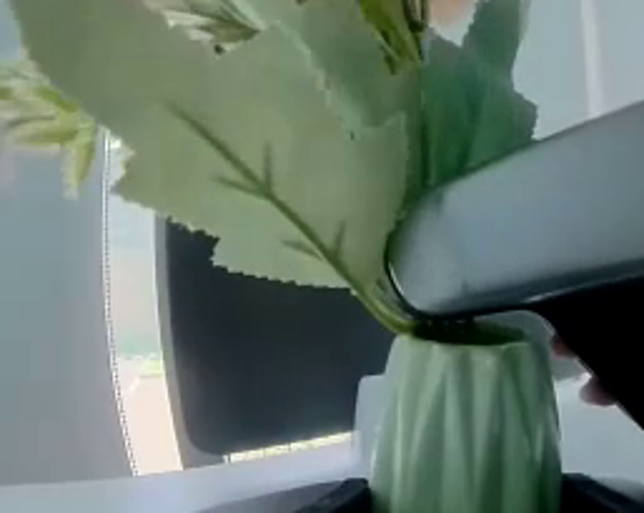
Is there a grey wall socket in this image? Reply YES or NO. NO.
